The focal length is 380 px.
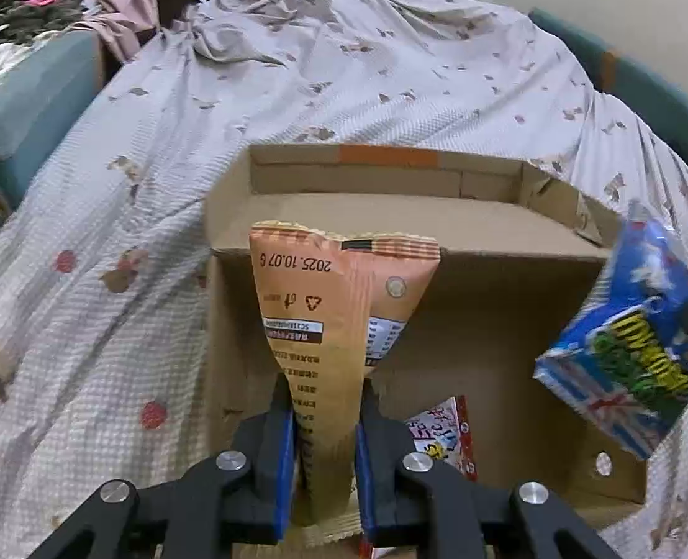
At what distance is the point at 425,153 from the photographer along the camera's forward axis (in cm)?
35.7

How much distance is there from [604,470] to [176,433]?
0.34 meters

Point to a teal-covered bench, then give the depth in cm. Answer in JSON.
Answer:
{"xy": [21, 99], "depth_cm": 27.5}

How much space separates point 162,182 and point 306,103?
0.958 ft

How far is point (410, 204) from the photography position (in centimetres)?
32.4

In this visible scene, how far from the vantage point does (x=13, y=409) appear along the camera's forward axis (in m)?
0.22

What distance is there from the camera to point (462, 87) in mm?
693

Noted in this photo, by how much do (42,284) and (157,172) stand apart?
0.22 meters

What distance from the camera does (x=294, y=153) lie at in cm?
34.4

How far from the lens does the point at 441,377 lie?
0.28 meters

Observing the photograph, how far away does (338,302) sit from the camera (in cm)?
10.2

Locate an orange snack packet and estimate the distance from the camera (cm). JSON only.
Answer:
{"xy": [337, 321], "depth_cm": 10.1}

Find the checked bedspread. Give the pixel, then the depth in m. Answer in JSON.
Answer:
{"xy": [83, 328], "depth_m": 0.279}

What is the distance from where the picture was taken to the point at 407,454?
0.261 feet

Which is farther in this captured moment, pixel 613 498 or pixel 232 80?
pixel 232 80

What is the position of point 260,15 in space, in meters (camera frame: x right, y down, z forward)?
(-0.218, -0.736, 0.859)

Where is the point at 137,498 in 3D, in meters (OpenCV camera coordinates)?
(-0.042, 0.046, 0.062)

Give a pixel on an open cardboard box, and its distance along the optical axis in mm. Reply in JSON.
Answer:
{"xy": [443, 184], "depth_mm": 370}

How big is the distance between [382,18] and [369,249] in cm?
109.8

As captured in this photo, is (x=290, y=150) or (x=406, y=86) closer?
(x=290, y=150)

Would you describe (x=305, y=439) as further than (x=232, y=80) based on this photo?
No
